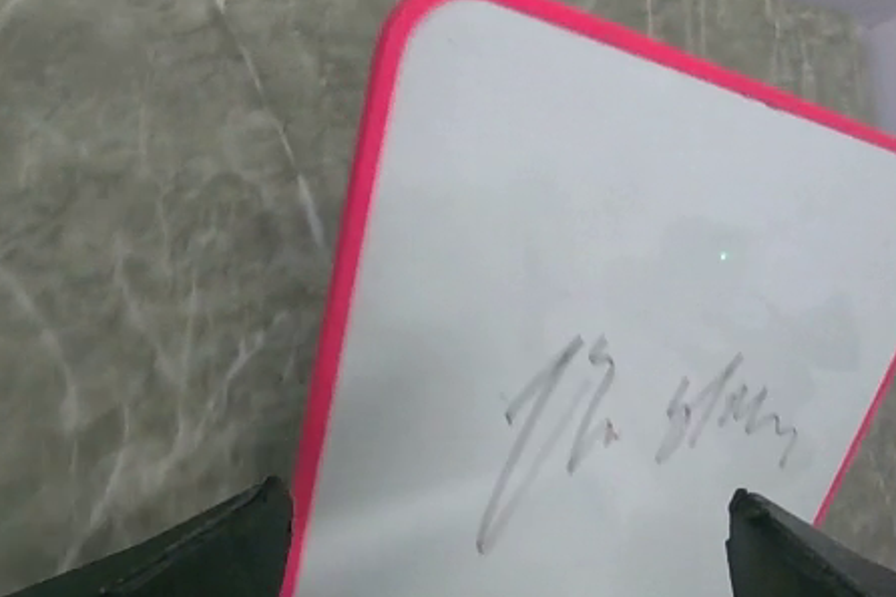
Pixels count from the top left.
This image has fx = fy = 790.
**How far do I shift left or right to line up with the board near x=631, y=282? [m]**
0.038 metres to the right

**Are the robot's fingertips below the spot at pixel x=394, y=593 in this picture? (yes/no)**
no

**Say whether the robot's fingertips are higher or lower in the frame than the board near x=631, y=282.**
lower

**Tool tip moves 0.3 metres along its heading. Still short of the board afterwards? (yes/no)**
no

